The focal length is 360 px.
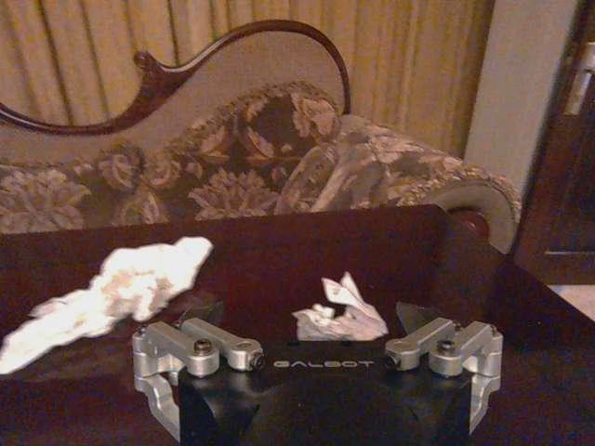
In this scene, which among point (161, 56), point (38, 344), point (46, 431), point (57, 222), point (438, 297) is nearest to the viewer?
point (46, 431)

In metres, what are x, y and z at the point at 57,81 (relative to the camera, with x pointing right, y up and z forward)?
(-1.163, 0.712, 1.773)

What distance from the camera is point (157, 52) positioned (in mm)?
1789

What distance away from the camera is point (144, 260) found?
273 millimetres

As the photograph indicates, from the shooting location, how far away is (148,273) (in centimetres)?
26.5

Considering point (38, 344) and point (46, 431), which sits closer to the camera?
point (46, 431)

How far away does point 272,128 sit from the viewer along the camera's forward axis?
4.118 feet

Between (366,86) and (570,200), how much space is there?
1179 mm

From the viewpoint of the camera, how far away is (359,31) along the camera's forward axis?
6.389 feet

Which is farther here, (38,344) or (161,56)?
(161,56)

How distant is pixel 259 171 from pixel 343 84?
566 mm

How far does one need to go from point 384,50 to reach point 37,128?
1735mm

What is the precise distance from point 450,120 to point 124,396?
8.007 feet

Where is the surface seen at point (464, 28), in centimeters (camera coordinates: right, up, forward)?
(96.9, 112.0, 204.3)

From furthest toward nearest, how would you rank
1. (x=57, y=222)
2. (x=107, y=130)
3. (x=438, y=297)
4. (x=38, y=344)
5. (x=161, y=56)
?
(x=161, y=56), (x=107, y=130), (x=57, y=222), (x=438, y=297), (x=38, y=344)

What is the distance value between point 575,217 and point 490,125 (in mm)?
552

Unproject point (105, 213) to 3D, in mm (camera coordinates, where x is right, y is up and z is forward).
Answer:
(-653, 43, 1257)

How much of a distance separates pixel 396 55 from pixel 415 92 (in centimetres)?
24.2

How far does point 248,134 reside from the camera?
4.111ft

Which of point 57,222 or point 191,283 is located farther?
point 57,222

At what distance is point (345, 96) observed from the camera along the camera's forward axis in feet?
5.001

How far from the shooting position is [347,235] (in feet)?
1.246

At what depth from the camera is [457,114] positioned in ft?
7.394
